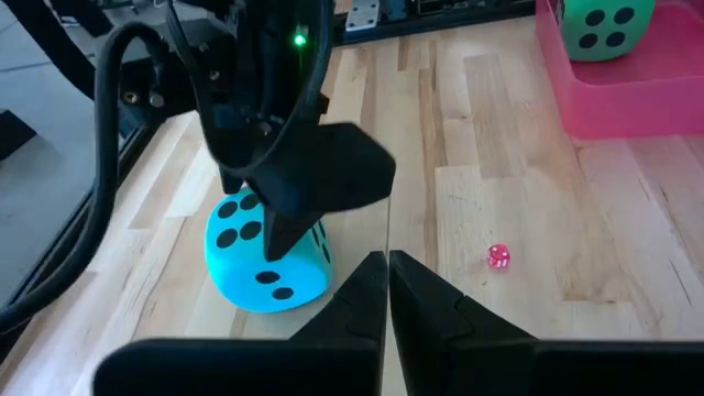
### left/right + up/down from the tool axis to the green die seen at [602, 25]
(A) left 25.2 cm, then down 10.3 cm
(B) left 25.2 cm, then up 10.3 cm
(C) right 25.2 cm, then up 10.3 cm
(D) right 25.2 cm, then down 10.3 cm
(C) right 25.2 cm, then up 10.3 cm

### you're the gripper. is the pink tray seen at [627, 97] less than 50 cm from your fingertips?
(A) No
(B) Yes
(B) Yes

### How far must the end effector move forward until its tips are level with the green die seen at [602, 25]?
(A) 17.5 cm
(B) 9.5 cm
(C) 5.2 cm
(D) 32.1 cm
(D) 32.1 cm

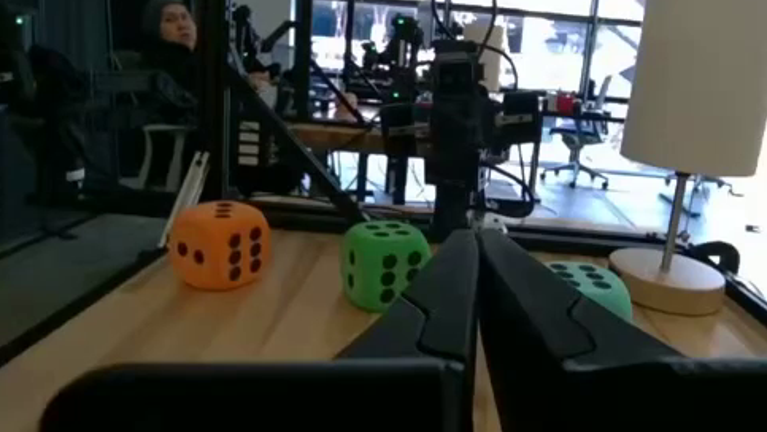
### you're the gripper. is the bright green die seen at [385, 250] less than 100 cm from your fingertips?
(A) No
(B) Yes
(B) Yes

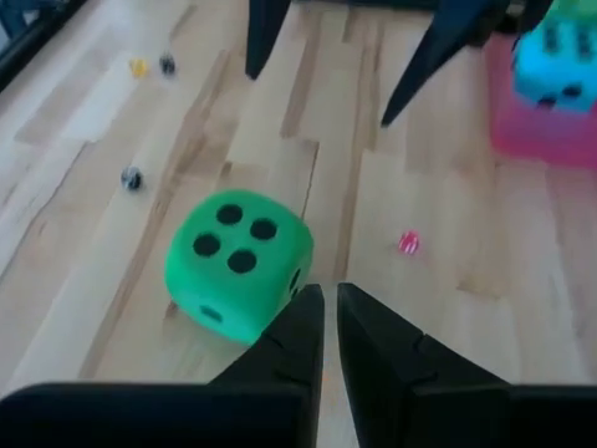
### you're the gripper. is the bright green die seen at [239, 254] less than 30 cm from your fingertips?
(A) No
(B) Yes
(B) Yes

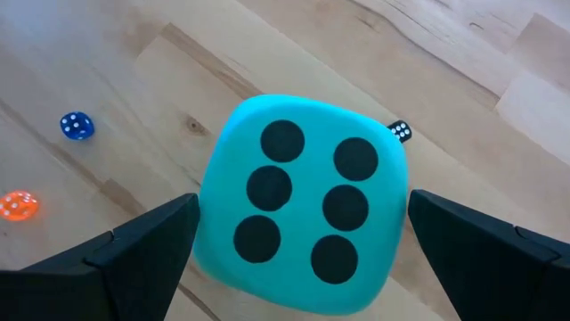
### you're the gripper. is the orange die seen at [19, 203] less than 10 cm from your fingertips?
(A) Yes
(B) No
(B) No

